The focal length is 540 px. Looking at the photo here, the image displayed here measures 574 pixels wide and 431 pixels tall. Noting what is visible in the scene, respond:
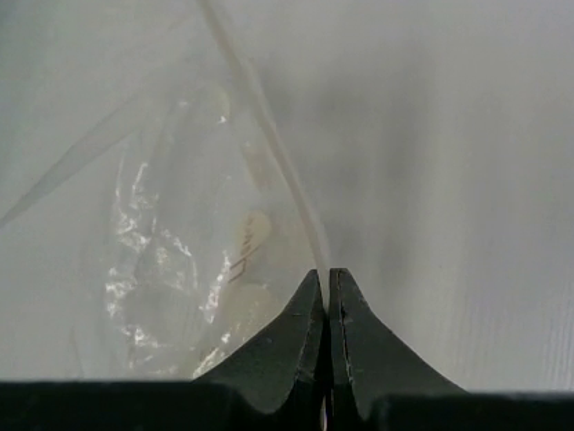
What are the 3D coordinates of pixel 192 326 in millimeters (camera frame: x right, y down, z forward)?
(-55, 65, 327)

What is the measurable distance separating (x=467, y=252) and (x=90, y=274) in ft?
0.777

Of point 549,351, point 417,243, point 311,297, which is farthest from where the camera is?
point 417,243

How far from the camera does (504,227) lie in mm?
278

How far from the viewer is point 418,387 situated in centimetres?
7.3

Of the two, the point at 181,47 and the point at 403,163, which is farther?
the point at 181,47

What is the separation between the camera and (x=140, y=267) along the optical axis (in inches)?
13.76

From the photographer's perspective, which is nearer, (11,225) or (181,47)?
(181,47)

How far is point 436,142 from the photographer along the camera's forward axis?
0.297 meters

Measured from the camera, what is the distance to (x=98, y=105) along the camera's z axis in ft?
1.235

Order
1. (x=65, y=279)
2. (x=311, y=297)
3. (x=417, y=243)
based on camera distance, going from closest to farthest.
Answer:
(x=311, y=297)
(x=417, y=243)
(x=65, y=279)

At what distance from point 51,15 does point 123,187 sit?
145 millimetres

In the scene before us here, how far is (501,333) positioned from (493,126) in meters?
0.112

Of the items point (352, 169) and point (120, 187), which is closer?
point (352, 169)

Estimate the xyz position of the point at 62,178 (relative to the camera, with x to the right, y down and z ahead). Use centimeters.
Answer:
(-15.0, -2.5, 38.0)

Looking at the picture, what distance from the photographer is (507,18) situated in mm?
293

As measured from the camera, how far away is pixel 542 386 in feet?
0.855

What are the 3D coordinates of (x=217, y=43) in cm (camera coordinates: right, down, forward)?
(-4.4, -11.1, 35.4)

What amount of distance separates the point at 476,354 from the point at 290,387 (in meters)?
0.229

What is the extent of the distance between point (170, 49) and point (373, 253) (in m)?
0.192

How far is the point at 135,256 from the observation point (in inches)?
13.85

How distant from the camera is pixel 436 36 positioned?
12.06 inches

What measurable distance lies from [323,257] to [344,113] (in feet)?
0.283
